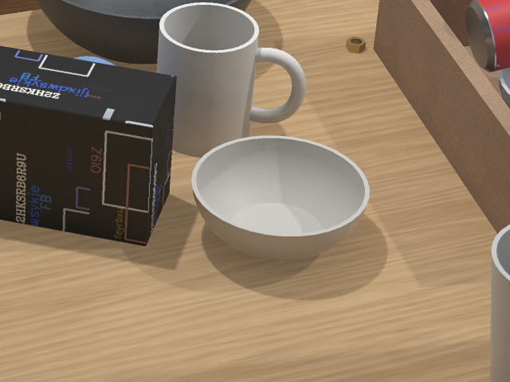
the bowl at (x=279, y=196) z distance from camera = 4.7 feet
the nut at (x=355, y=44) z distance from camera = 5.3 feet
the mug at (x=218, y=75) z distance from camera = 4.7 feet
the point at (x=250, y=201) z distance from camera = 4.7 feet
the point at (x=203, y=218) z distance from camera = 4.5 feet
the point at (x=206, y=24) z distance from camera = 4.9 feet
